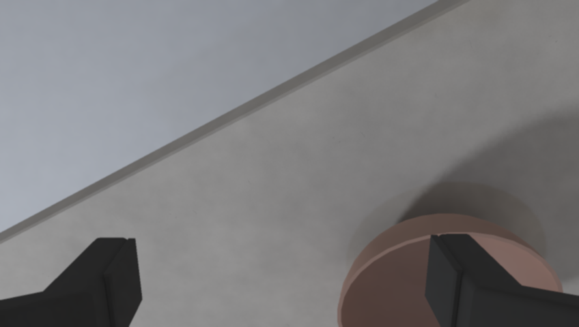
[INFO] camera range to the bowl at column 405, row 270 (meters): 0.417
[INFO] 3D distance between the surface at column 504, row 209 and the bowl at column 405, row 270 (meters): 0.100
[INFO] real distance the surface at column 268, row 273 to the surface at column 403, row 126 (meters): 0.191
[INFO] closest to lens, the surface at column 504, row 209 or the surface at column 0, row 82: surface at column 504, row 209
[INFO] sensor-to-surface at column 268, row 273 distance (meters): 0.436
